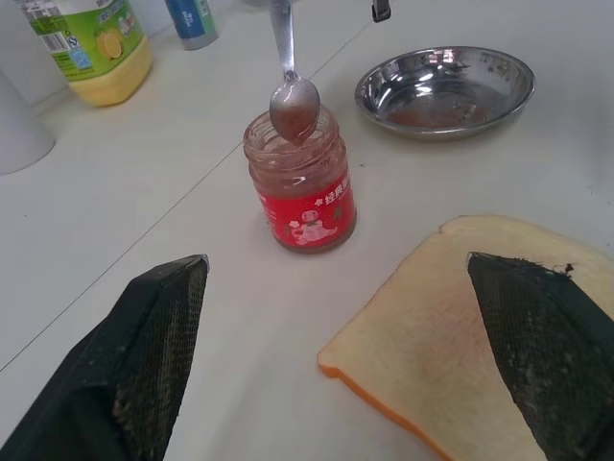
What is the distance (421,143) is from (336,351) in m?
0.195

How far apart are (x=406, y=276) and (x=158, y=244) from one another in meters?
0.189

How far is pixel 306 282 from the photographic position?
239mm

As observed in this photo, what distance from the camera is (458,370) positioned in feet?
0.571

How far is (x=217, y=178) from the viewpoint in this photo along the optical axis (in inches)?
13.26

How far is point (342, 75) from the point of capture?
42.5 cm

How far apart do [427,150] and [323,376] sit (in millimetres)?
197

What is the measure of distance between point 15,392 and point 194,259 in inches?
8.45

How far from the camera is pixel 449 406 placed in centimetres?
16.5

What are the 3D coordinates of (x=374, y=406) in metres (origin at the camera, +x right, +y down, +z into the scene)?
(0.031, 0.082, 0.179)

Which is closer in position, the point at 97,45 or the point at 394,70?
the point at 394,70

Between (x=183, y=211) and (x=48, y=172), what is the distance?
215mm

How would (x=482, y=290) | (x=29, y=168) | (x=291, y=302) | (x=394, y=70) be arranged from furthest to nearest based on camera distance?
(x=29, y=168), (x=394, y=70), (x=291, y=302), (x=482, y=290)

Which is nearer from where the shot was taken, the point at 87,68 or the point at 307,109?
the point at 307,109

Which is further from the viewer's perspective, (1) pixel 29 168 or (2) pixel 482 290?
(1) pixel 29 168

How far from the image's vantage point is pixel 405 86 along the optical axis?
14.05 inches

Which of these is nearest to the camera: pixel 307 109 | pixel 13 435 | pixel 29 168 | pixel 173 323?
pixel 13 435

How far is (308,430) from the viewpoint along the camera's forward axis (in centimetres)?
17.9

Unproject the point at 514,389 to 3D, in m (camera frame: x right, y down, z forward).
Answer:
(0.044, 0.033, 0.081)

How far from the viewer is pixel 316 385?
0.193 m

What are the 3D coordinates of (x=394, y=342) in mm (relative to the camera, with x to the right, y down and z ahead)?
(43, 54, 190)

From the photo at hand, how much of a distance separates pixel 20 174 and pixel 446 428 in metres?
0.492

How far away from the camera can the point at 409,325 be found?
0.637 feet
